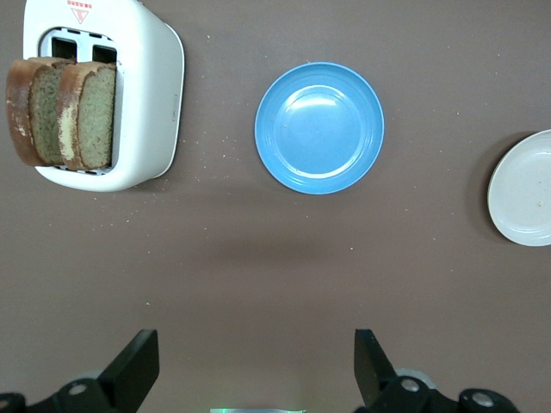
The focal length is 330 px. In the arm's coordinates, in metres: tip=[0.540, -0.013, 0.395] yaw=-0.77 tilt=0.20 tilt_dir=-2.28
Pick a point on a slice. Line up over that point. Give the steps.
Slice: pixel (87, 85)
Going straight down, the gripper lands at: (268, 179)
Gap right in the image ≈ -0.161 m
Gap up in the image ≈ 0.133 m
Image right, in the arm's axes = (cos(yaw), sin(yaw)) = (cos(-0.77), sin(-0.77)) = (0.718, -0.696)
Image up, in the arm's axes = (-sin(yaw), cos(yaw)) = (0.696, 0.718)
Move = gap right × image right + gap up × image up = -0.161 × (0.718, -0.696) + 0.133 × (0.696, 0.718) = (-0.023, 0.208) m
Target = tip + move = (0.540, -0.013) + (-0.023, 0.208) = (0.517, 0.195) m
Distance to move = √((-0.023)² + 0.208²) = 0.209 m
Lined up already (within 0.02 m)? 0.209 ≥ 0.02, so no
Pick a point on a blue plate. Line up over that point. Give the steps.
Blue plate: pixel (320, 120)
Going straight down, the gripper lands at: (268, 179)
Gap right in the image ≈ 0.084 m
Gap up in the image ≈ 0.091 m
Image right, in the arm's axes = (cos(yaw), sin(yaw)) = (cos(-0.77), sin(-0.77)) = (0.718, -0.696)
Image up, in the arm's axes = (-sin(yaw), cos(yaw)) = (0.696, 0.718)
Move = gap right × image right + gap up × image up = 0.084 × (0.718, -0.696) + 0.091 × (0.696, 0.718) = (0.124, 0.007) m
Target = tip + move = (0.540, -0.013) + (0.124, 0.007) = (0.664, -0.006) m
Distance to move = √(0.124² + 0.007²) = 0.124 m
Lined up already (within 0.02 m)? 0.124 ≥ 0.02, so no
